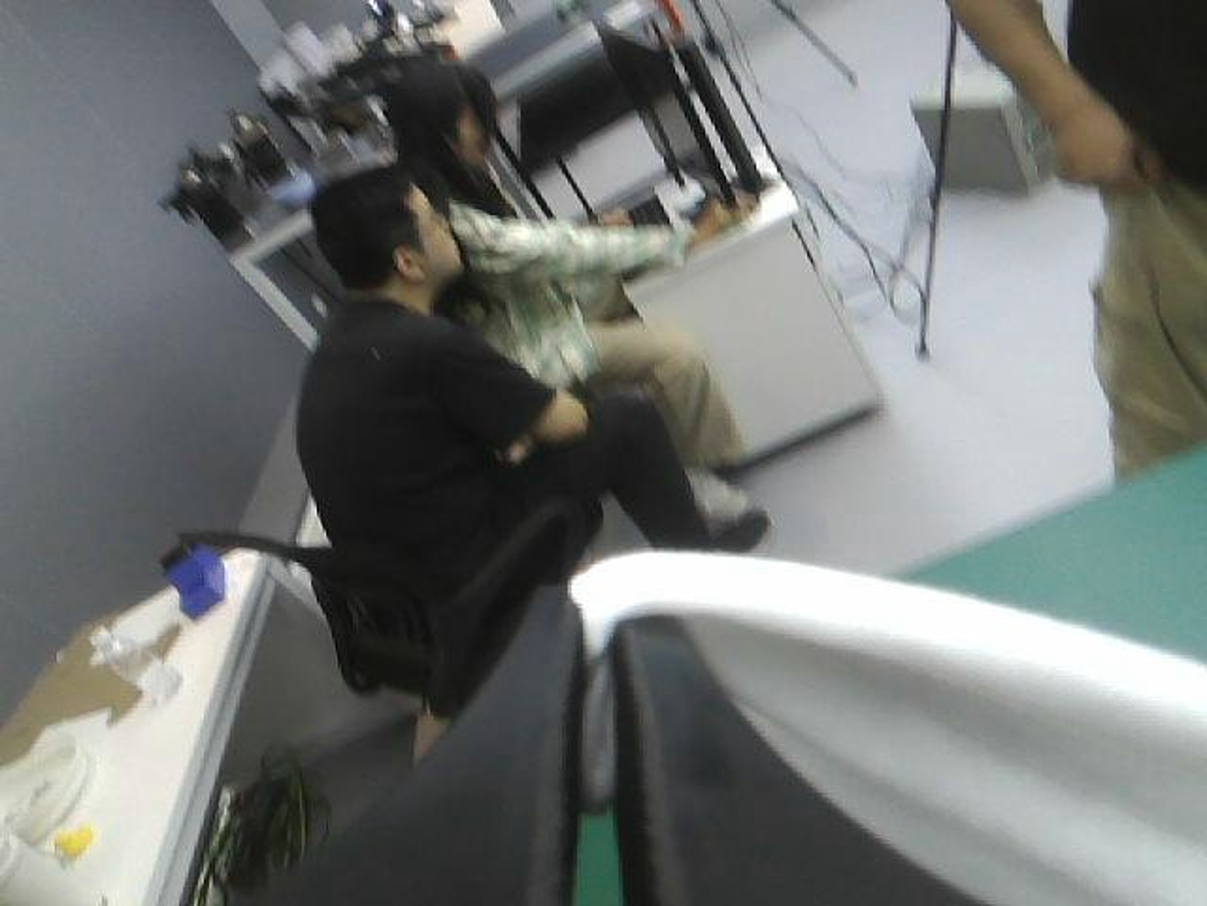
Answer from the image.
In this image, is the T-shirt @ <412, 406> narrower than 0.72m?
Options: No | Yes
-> Yes
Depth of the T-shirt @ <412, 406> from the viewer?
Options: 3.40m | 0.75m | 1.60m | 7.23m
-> 1.60m
